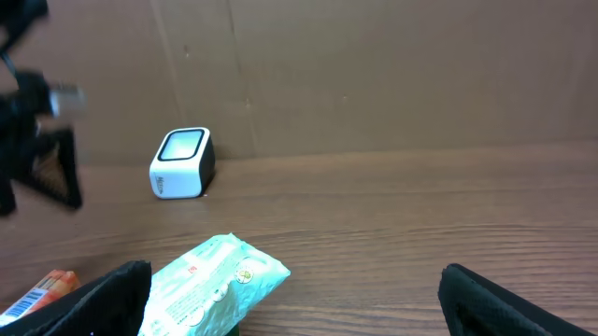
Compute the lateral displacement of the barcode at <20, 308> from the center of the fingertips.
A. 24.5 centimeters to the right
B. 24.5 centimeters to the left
B
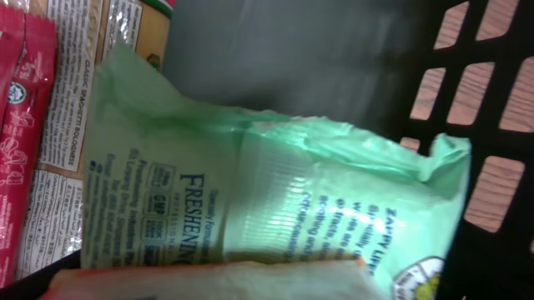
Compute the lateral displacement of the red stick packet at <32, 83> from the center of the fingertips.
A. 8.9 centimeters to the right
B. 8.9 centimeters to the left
B
